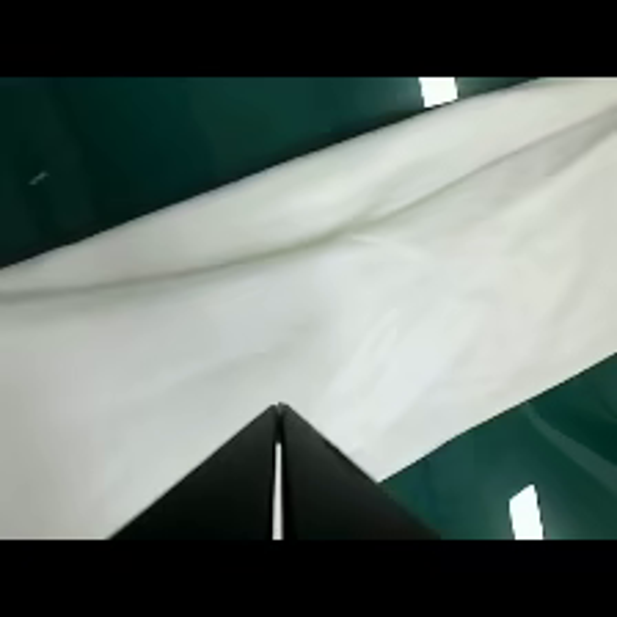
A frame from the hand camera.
Operator: Quick one: the spot at pixel 530,464 nearer the lens than the spot at pixel 224,207?
Robot: no
Operator: how far away is the spot at pixel 527,166 from the camera in this shot
(Unit: mm) Number only.
Robot: 342
Operator: Looking at this photo, would you say the spot at pixel 34,238 is nearer to the camera than the spot at pixel 563,353?
Robot: yes
